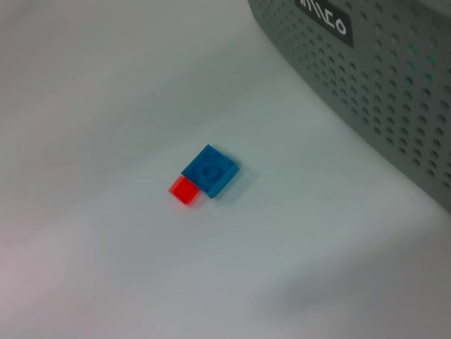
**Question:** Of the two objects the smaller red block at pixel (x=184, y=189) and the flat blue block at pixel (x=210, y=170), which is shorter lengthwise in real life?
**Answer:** The smaller red block

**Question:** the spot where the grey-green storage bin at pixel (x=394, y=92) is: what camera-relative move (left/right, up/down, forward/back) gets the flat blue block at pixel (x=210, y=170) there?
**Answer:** 99 mm right; 39 mm up; 107 mm back

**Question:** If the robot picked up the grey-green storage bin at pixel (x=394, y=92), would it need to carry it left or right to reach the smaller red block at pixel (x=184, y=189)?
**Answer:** Left

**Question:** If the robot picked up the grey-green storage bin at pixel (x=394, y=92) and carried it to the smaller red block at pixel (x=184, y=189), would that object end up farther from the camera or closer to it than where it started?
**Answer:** Farther

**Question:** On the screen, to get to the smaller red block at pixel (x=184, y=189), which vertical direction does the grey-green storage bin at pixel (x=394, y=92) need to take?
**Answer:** Down

